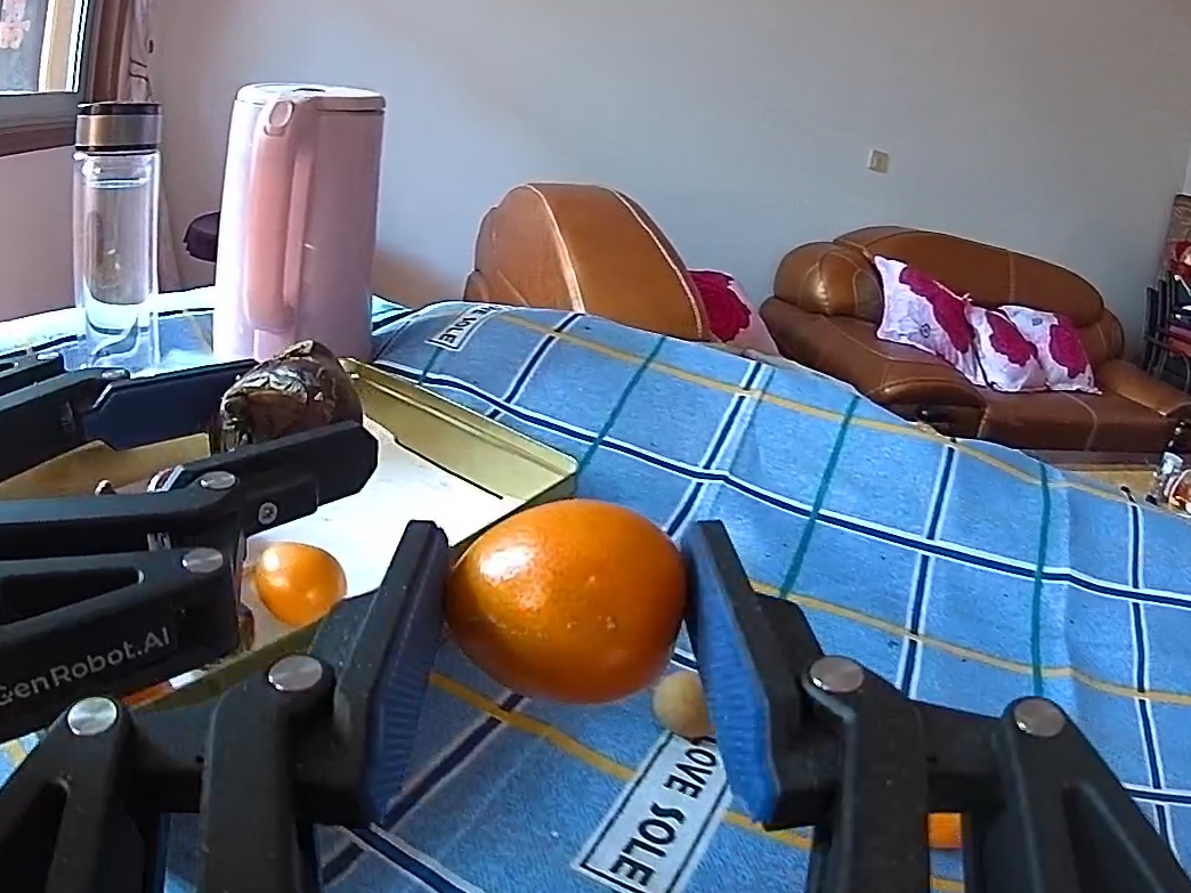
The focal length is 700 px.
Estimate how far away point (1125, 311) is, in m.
3.099
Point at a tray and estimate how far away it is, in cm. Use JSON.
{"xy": [484, 447], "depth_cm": 40.5}
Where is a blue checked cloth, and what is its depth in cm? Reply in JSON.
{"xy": [952, 601], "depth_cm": 34.2}
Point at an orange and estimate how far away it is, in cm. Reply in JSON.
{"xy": [569, 618], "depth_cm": 9.9}
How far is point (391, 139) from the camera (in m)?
2.437
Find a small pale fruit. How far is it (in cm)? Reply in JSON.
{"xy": [680, 704], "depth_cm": 24.9}
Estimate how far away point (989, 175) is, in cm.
277.6
